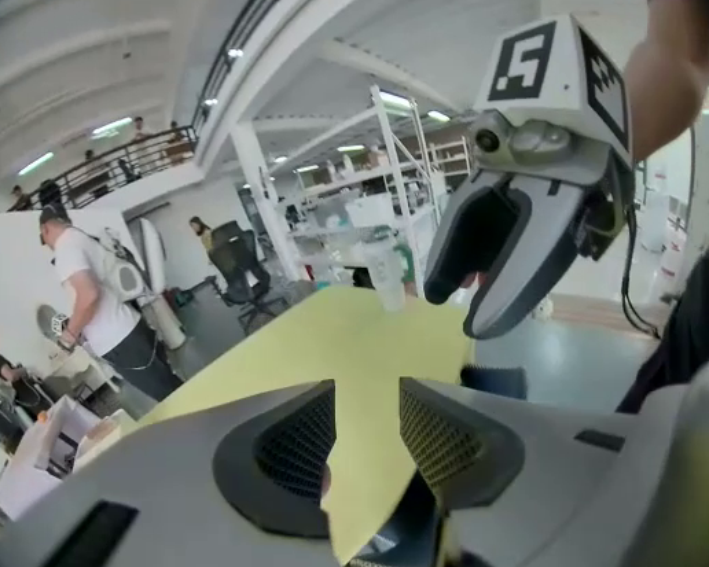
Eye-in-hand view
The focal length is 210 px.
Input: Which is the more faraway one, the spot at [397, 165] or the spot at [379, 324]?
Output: the spot at [397, 165]
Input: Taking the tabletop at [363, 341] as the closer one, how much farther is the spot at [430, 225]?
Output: approximately 1.46 metres
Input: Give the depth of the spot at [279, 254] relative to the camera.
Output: approximately 3.00 metres
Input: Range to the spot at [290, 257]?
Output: approximately 2.98 metres
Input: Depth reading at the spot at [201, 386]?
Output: approximately 0.54 metres
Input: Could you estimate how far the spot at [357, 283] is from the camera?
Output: approximately 2.53 metres
